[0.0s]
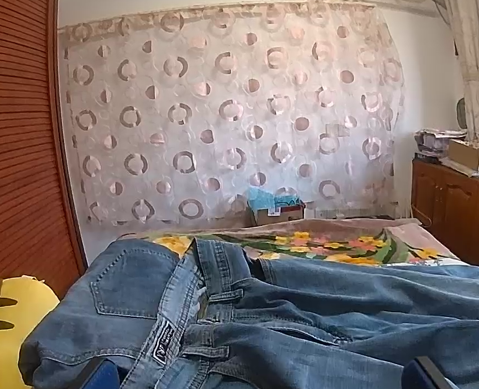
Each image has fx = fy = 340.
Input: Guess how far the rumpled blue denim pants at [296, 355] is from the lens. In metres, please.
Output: 0.30 m
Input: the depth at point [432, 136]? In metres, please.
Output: 2.07 m
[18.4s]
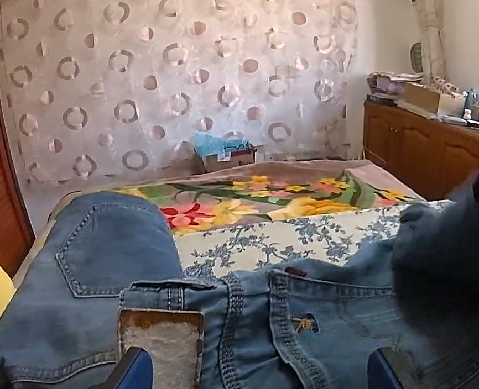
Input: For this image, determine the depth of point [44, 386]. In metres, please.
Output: 0.18 m
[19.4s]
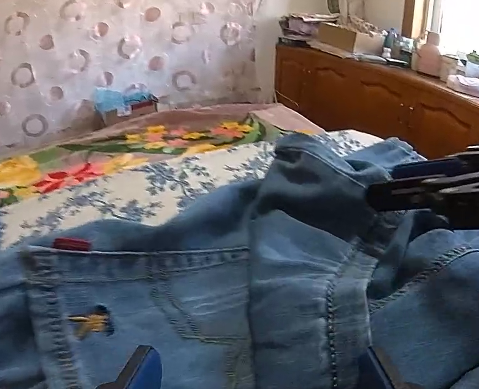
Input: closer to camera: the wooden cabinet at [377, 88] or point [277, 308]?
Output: point [277, 308]
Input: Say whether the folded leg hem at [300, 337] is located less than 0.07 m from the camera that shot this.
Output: no
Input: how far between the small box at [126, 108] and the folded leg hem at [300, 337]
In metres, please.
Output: 1.95 m
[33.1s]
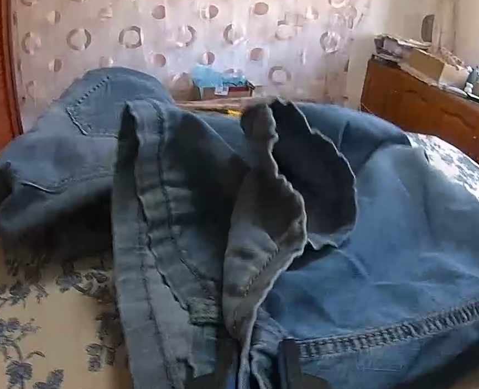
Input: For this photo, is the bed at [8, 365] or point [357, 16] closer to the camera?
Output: the bed at [8, 365]
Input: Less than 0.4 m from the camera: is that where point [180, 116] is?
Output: yes
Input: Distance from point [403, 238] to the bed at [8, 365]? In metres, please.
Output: 0.26 m
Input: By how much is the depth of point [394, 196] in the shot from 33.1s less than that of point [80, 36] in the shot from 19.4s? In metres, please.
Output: 1.49 m
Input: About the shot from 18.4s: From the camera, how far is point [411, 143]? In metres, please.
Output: 1.90 m
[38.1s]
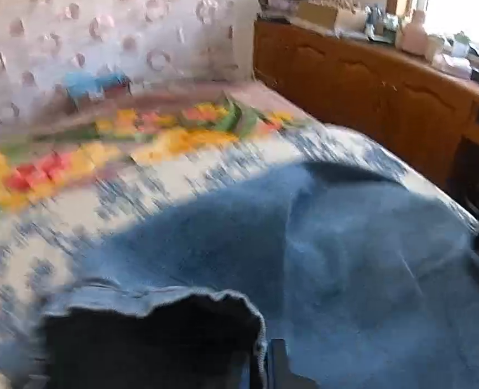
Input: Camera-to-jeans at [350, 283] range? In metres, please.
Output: 0.20 m
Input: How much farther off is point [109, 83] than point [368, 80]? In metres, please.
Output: 0.29 m
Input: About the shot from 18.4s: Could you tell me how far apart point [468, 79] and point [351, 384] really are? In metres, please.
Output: 2.31 m
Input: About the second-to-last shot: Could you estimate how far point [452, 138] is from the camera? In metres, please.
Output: 1.58 m
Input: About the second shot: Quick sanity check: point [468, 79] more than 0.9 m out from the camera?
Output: yes
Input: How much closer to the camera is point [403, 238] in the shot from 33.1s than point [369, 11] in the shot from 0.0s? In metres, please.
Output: 1.92 m
